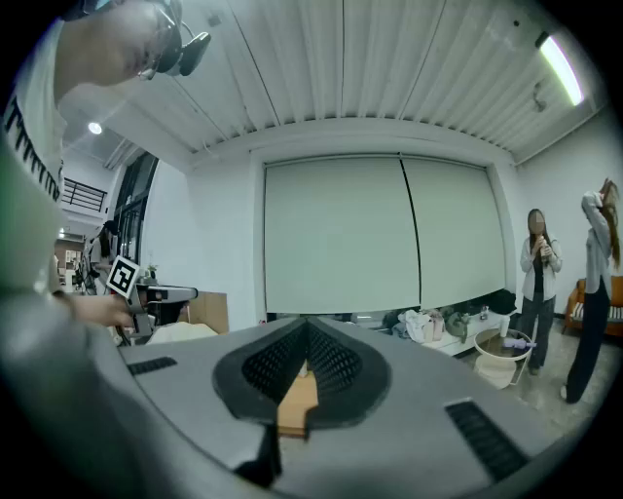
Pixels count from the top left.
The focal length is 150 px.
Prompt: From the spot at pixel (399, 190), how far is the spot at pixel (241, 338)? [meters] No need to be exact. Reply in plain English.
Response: Somewhere around 2.0 meters.

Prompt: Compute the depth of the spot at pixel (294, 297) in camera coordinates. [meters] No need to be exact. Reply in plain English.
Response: Approximately 1.6 meters.

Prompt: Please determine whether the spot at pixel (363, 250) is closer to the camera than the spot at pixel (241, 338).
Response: no

